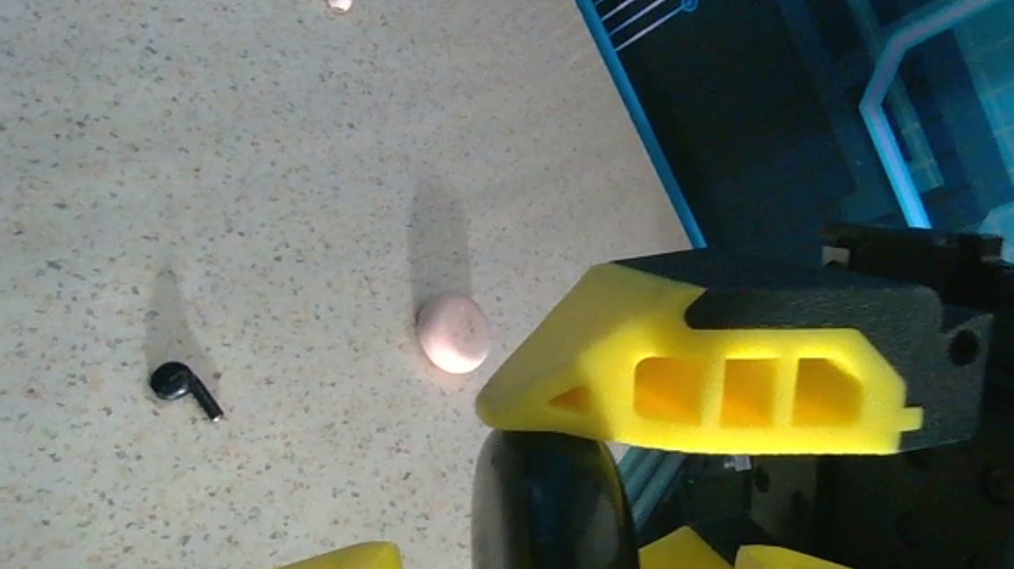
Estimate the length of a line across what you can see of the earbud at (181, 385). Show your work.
True size ≈ 2.6 cm
Opposite edges: (152, 372), (214, 399)
Size in the image = √((214 − 152)² + (399 − 372)²) = 68 px
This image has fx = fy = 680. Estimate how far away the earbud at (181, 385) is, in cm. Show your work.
Distance from the camera = focal length × true size ÷ size in the image = 680 × 2.6 ÷ 68 = 26.0 cm
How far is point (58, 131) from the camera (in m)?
0.280
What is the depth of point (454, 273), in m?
0.439
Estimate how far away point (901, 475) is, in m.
0.130
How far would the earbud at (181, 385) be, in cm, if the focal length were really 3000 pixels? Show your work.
Distance from the camera = focal length × true size ÷ size in the image = 3000 × 2.6 ÷ 68 = 114.7 cm
